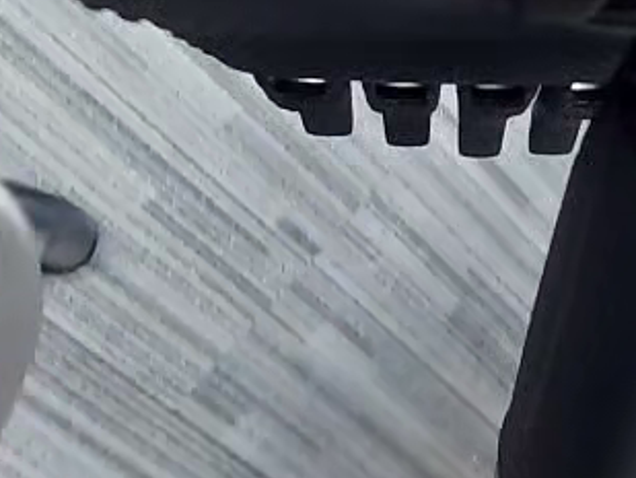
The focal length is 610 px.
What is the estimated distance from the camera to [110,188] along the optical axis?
58.8 cm

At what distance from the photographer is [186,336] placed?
59.5 cm

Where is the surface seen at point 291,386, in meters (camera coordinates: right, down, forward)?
(-0.024, 0.142, 0.615)

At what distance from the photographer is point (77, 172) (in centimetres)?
58.2

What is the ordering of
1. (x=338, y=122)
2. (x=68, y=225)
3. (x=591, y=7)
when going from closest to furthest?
1. (x=591, y=7)
2. (x=338, y=122)
3. (x=68, y=225)

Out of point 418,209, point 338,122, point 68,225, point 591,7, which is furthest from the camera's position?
point 418,209

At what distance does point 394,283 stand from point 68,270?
291mm

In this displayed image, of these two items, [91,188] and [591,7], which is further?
[91,188]

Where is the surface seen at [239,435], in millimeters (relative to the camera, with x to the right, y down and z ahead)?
(-69, 182, 602)

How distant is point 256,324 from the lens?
2.003 feet

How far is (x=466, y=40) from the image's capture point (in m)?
0.059

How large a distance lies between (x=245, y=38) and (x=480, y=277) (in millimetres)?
635

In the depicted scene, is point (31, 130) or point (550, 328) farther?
point (31, 130)

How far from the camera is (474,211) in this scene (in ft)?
2.214

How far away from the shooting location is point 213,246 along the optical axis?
0.606m

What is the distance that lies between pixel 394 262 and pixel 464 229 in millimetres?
92

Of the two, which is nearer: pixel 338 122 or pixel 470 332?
pixel 338 122

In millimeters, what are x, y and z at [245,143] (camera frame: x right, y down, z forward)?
(-66, -92, 618)

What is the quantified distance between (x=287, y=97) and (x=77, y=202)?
1.635 feet

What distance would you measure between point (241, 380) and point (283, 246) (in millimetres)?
130

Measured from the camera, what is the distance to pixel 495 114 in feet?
0.395

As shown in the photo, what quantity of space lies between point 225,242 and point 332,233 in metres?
0.102

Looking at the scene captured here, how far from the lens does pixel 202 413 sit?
59.5 centimetres
